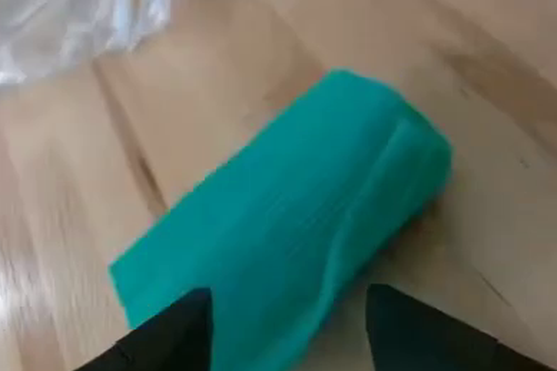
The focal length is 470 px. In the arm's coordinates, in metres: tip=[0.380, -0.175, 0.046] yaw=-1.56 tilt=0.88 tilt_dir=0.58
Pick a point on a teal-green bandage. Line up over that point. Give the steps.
Teal-green bandage: pixel (269, 237)
Going straight down, the gripper lands at: (335, 321)
Error right in the picture ≈ -0.014 m
Error up in the picture ≈ 0.024 m
Picture right, in the arm's axes = (cos(yaw), sin(yaw)) = (cos(-1.56), sin(-1.56)) = (0.011, -1.000)
Picture up, in the arm's axes = (-sin(yaw), cos(yaw)) = (1.000, 0.011)
Move = error right * picture right + error up * picture up = -0.014 * (0.011, -1.000) + 0.024 * (1.000, 0.011) = (0.024, 0.014) m
Target = tip + move = (0.380, -0.175) + (0.024, 0.014) = (0.404, -0.161) m
Distance to move = sqrt(0.024^2 + 0.014^2) = 0.028 m
Already lined up (within 0.02 m)? 0.028 >= 0.02, so no
